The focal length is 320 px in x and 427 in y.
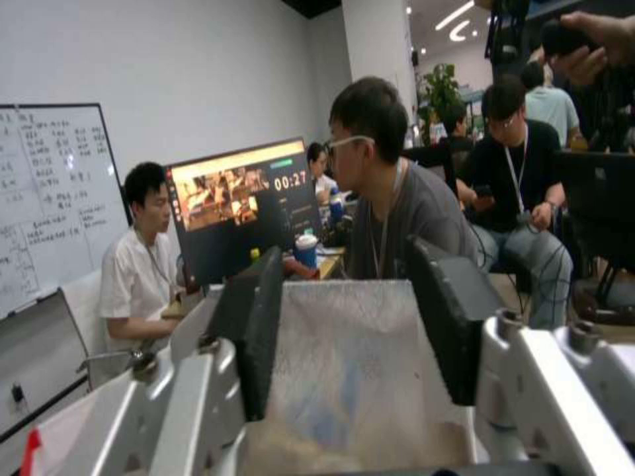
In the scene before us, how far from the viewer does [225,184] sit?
1259 millimetres

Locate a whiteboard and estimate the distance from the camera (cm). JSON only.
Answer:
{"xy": [46, 199], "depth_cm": 199.1}

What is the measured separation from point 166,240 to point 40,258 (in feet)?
2.896

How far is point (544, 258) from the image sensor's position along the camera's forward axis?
1494 mm

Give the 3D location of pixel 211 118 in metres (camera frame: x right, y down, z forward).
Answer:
(-1.137, -0.987, 3.451)

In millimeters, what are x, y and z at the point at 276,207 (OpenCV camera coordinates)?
(-173, -104, 1362)

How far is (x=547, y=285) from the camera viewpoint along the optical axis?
1.486 metres

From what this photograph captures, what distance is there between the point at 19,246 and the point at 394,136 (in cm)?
219.4

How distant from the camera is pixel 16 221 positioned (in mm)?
1848

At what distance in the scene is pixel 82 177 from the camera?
7.192 feet

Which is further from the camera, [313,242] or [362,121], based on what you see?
[313,242]

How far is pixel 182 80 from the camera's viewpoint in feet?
10.258

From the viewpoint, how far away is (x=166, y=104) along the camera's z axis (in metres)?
2.927

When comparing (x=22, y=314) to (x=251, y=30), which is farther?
(x=251, y=30)

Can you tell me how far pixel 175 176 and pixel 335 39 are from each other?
5058 mm

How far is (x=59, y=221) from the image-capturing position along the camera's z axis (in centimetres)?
205.1

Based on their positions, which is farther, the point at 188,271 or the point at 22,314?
the point at 22,314

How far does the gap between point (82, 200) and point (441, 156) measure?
229.0cm
